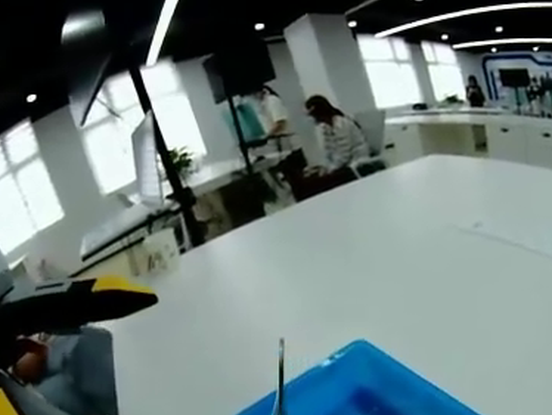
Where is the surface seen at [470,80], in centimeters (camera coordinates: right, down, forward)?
(347.5, -259.2, 465.2)

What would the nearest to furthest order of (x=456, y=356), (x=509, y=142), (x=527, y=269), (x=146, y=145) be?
(x=456, y=356) < (x=527, y=269) < (x=146, y=145) < (x=509, y=142)

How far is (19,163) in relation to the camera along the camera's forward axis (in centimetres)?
313.4

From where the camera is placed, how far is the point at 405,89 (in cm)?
518.2

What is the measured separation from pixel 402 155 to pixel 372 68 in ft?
8.459

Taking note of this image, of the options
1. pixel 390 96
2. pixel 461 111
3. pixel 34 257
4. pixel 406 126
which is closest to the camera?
pixel 406 126

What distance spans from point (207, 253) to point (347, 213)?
1.044 feet

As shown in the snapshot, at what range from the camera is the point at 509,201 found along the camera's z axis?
52.4cm

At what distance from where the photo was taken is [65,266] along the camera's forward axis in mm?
3528

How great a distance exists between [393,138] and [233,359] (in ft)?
10.666

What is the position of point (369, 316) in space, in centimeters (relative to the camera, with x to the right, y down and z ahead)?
(10.6, 11.9, 32.2)

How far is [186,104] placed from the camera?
4105mm

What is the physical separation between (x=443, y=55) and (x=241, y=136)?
237.26 inches

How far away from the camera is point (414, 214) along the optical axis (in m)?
0.573

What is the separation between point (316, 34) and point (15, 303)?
4.161 m

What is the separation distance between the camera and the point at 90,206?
3639mm

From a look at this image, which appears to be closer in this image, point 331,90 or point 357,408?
point 357,408

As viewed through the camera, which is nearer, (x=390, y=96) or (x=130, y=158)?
(x=130, y=158)

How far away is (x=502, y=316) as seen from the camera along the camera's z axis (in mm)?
252

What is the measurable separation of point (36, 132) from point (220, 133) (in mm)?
2619

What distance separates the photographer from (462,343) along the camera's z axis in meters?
0.241

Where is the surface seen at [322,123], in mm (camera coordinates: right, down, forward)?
(318, -600, 2124)
